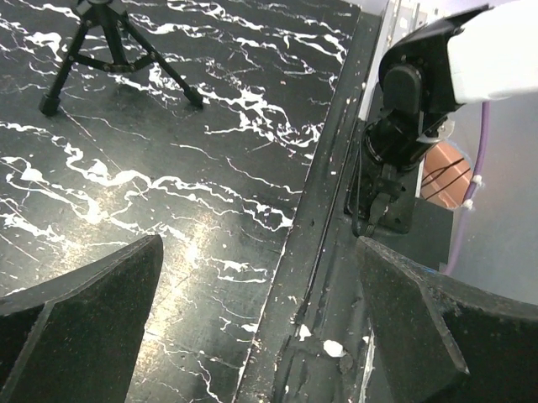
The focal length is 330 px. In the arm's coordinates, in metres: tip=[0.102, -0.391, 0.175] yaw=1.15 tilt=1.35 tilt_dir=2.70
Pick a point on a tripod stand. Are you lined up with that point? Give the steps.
Tripod stand: at (96, 13)
Spot straight below the gripper: (236, 306)
Offset right in the picture ≈ -0.146 m
Offset up in the picture ≈ 0.237 m
Picture right, in the arm's axes = (cos(yaw), sin(yaw)) = (cos(1.15), sin(1.15)) = (0.408, 0.913)
Picture up, in the arm's axes = (-sin(yaw), cos(yaw)) = (-0.913, 0.408)
Move = offset right * picture right + offset up * picture up = -0.146 * (0.408, 0.913) + 0.237 * (-0.913, 0.408) = (-0.276, -0.037) m
Goal = tip + move = (0.102, -0.391) + (-0.276, -0.037) = (-0.174, -0.428) m
Distance to move = sqrt((-0.276)^2 + (-0.037)^2) = 0.278 m
Lined up (within 0.02 m)? 0.278 >= 0.02, so no
